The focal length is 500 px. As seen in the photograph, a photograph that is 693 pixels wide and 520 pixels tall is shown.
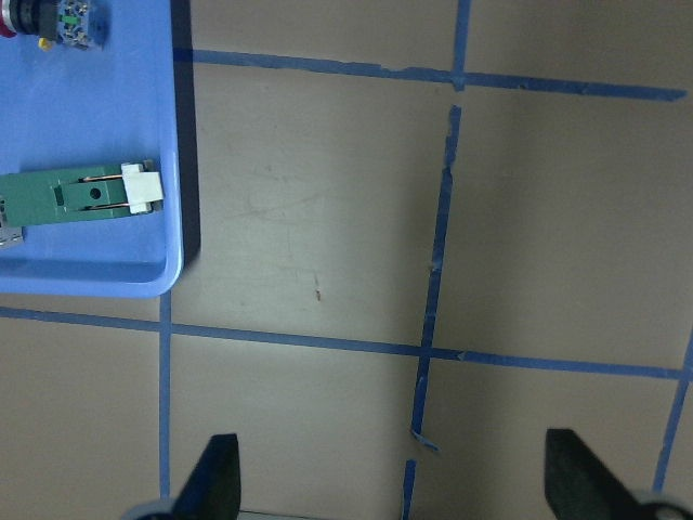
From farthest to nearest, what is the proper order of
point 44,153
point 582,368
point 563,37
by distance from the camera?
point 582,368 > point 44,153 > point 563,37

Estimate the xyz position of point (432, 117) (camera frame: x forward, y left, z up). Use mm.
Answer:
(417, -69, 120)

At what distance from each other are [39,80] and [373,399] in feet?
1.319

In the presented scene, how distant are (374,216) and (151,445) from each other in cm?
31.5

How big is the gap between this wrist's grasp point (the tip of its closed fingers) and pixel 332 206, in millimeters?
297

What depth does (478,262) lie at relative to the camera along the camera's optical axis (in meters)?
0.444

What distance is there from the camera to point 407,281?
1.476 feet

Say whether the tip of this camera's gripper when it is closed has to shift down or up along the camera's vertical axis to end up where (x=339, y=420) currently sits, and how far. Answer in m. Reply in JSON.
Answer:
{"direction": "down", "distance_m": 0.095}

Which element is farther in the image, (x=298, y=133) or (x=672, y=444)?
(x=672, y=444)

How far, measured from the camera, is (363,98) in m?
0.415

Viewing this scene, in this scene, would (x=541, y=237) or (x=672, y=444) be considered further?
(x=672, y=444)

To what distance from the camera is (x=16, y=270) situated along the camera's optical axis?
440 mm

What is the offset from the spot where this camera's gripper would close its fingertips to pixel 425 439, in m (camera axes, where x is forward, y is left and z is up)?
(0.325, -0.060, -0.114)

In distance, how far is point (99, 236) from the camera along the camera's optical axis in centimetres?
44.6

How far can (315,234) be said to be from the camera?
443 mm

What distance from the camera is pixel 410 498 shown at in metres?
0.501

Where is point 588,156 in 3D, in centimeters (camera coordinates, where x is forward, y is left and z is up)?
(42.0, -20.0, 8.8)

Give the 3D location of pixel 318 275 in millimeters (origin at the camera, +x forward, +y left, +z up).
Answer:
(451, 28, -12)

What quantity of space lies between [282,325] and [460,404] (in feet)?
0.606

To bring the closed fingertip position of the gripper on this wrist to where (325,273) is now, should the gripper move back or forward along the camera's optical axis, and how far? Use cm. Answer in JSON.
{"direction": "forward", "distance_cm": 29.0}

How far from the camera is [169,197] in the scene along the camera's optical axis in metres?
0.407

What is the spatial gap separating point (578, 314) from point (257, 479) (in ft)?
1.136

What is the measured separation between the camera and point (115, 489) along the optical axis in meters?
0.507

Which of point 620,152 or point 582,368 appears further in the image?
point 582,368

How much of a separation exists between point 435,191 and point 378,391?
194 millimetres

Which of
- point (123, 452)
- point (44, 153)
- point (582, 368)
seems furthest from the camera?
point (123, 452)

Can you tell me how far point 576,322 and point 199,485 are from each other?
16.31 inches
